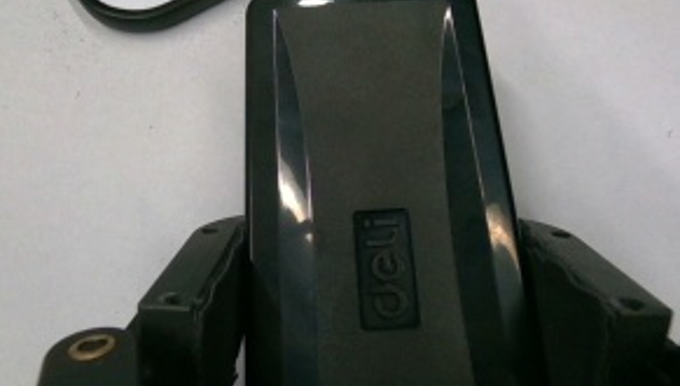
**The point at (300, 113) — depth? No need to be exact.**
About 9 centimeters

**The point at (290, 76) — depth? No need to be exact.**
About 9 centimeters

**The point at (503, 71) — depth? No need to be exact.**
About 13 centimeters

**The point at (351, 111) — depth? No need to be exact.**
About 9 centimeters

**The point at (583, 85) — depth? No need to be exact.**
About 13 centimeters

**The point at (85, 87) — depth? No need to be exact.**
About 13 centimeters

